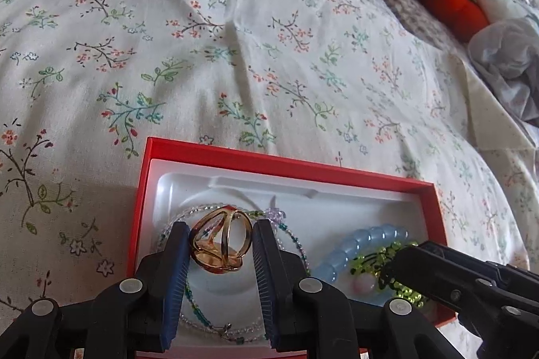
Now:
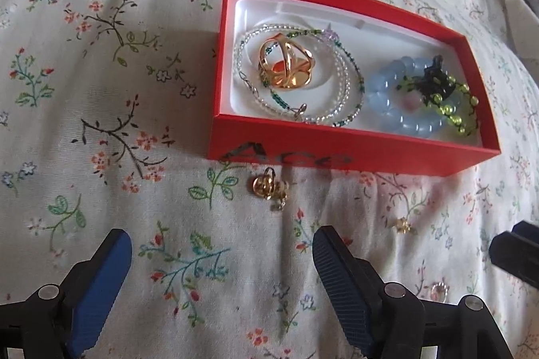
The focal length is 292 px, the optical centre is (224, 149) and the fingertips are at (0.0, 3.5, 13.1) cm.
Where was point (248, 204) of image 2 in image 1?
out of view
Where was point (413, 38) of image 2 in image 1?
[370, 198]
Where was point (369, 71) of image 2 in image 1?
[316, 258]
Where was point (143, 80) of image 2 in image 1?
[56, 251]
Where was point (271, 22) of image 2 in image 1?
[202, 200]
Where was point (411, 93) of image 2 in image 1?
[363, 276]
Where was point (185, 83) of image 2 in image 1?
[102, 258]
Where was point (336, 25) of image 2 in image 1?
[283, 197]
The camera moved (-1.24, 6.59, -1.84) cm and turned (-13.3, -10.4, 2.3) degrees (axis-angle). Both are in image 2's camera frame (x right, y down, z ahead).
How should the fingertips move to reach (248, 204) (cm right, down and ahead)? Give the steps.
In image 1: out of view, so can't triangulate
Depth by eye ≈ 15.6 cm
Right of the camera = (x - centre x) · depth / focal length = (248 - 224) · 15.6 / 292 = 1.3 cm
Down from the camera = (y - centre y) · depth / focal length = (204 - 149) · 15.6 / 292 = 2.9 cm
Offset = (right, down, depth) - fingertips = (1.3, 2.9, 15.6) - (0.0, 3.5, 13.1) = (1.3, -0.6, 2.5) cm
Between the fingers? no
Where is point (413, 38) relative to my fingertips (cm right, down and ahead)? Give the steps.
In image 1: (370, 198)
Lens distortion: too large to triangulate
Depth by eye ≈ 15.5 cm
Right of the camera ≈ 12.6 cm
Down from the camera ≈ -7.5 cm
Offset = (right, down, depth) - fingertips = (12.6, -7.5, 15.5) - (0.0, 3.5, 13.1) = (12.6, -11.0, 2.4) cm
Between the fingers? no
